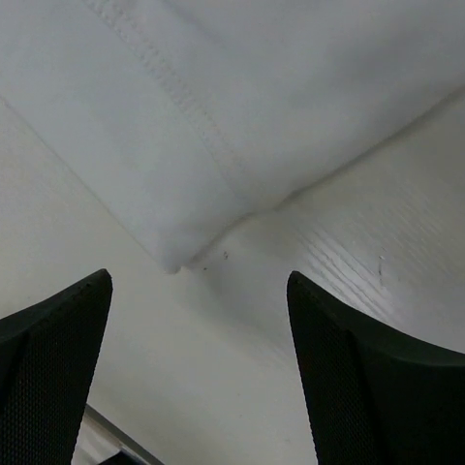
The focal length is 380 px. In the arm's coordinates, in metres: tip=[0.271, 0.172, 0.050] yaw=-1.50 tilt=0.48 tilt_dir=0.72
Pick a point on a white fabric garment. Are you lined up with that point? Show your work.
White fabric garment: at (192, 110)
Where the gripper would land: (226, 232)
Error right in the image ≈ -0.015 m
Error up in the image ≈ 0.055 m
Image right, in the arm's axes = (cos(yaw), sin(yaw)) = (cos(-1.50), sin(-1.50)) = (0.071, -0.997)
Image up, in the arm's axes = (-sin(yaw), cos(yaw)) = (0.997, 0.071)
Move = error right × image right + error up × image up = -0.015 × (0.071, -0.997) + 0.055 × (0.997, 0.071) = (0.054, 0.019) m
Goal = tip + move = (0.271, 0.172) + (0.054, 0.019) = (0.325, 0.191) m
Distance to move = √(0.054² + 0.019²) = 0.057 m
Lined up (within 0.02 m)? 0.057 ≥ 0.02, so no
